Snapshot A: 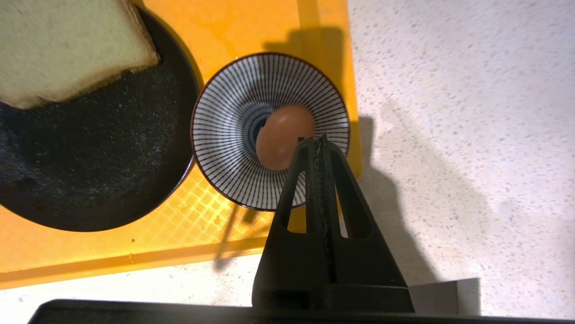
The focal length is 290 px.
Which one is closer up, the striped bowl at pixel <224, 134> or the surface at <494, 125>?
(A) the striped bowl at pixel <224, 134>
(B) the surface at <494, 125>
A

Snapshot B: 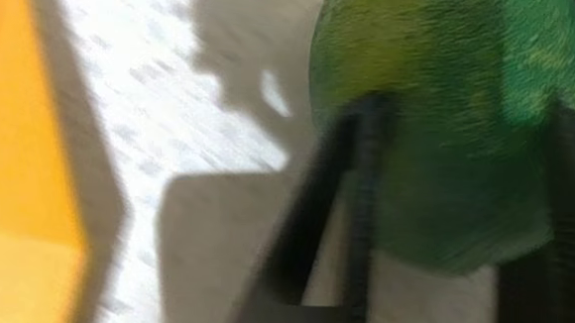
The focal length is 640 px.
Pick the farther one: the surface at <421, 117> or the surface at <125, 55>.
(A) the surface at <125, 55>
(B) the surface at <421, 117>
A

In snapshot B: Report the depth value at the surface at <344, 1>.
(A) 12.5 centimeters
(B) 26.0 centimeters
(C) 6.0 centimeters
A

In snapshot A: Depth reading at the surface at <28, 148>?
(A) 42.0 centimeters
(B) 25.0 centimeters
B

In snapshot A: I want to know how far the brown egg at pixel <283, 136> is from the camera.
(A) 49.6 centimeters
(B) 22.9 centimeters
B

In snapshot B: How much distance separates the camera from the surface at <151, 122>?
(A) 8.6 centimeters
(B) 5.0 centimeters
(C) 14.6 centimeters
C

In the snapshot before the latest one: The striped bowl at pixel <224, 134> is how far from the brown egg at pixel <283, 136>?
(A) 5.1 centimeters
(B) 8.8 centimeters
A

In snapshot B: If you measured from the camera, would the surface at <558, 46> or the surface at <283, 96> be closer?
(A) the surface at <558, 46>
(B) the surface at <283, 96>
A

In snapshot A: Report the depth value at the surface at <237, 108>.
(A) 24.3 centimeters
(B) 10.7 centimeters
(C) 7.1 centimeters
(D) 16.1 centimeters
A

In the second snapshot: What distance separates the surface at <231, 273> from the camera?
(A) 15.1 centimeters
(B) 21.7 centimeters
A

